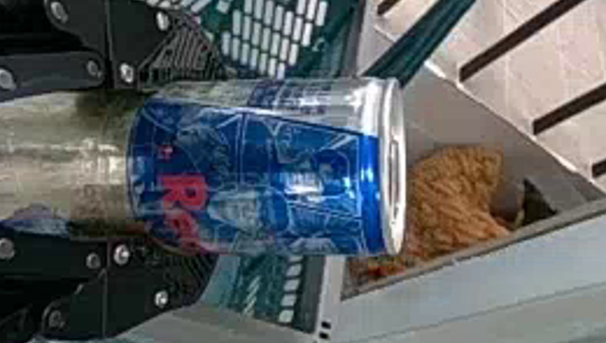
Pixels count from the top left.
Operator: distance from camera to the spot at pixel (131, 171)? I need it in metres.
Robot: I'd say 0.144 metres.
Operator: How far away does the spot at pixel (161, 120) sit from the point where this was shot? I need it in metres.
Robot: Looks like 0.146 metres.
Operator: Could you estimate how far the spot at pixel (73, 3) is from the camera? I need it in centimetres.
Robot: Around 12.7 centimetres.
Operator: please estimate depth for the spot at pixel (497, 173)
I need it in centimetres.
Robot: I'd say 131.4 centimetres.
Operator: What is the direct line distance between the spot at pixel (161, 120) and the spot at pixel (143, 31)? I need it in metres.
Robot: That's roughly 0.025 metres.
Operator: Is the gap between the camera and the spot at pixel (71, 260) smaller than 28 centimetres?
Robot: yep
